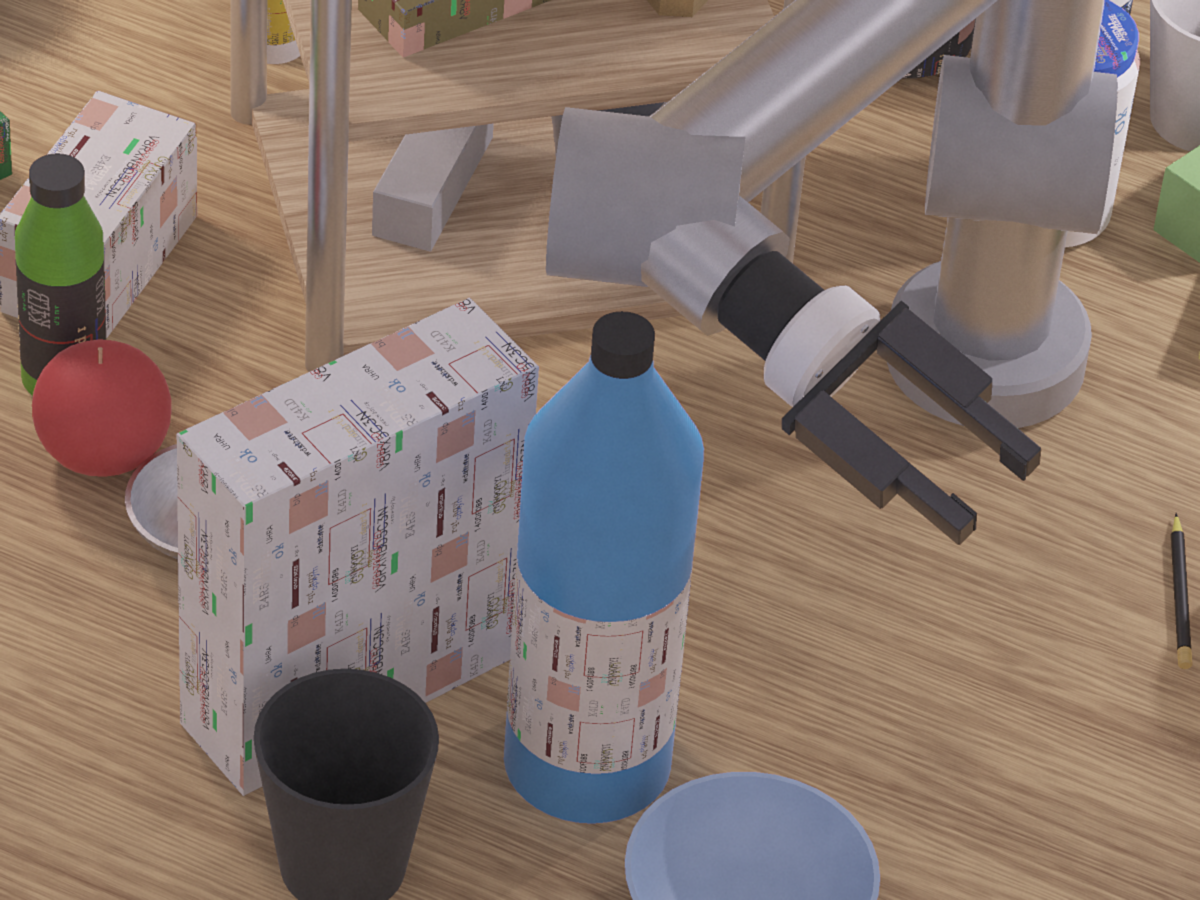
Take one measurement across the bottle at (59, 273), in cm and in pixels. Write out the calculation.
True span ~ 4.8 cm
Edges: (16, 275), (104, 272)
Apparent span = sqrt((104 - 16)**2 + (275 - 272)**2) = 88 px
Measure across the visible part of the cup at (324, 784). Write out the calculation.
True span ~ 8.2 cm
Edges: (262, 784), (428, 784)
Apparent span = 428 - 262 = 166 px
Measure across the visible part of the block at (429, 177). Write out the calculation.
True span ~ 4.6 cm
Edges: (392, 158), (460, 194)
Apparent span = sqrt((460 - 392)**2 + (194 - 158)**2) = 77 px
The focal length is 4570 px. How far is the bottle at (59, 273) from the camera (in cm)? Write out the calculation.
Distance = focal length * true span / apparent span = 4570 * 4.8 / 88 = 249.3 cm
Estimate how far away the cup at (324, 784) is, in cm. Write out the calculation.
Distance = focal length * true span / apparent span = 4570 * 8.2 / 166 = 225.7 cm
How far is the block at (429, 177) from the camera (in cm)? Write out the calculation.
Distance = focal length * true span / apparent span = 4570 * 4.6 / 77 = 273.0 cm
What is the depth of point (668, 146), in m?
2.337
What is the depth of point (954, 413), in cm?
231.8
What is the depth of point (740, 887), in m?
2.335
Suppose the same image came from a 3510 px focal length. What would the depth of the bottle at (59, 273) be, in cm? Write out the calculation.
Distance = focal length * true span / apparent span = 3510 * 4.8 / 88 = 191.5 cm
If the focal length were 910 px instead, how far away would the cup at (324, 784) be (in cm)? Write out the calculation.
Distance = focal length * true span / apparent span = 910 * 8.2 / 166 = 45.0 cm
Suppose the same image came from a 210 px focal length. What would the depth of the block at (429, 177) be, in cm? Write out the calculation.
Distance = focal length * true span / apparent span = 210 * 4.6 / 77 = 12.5 cm
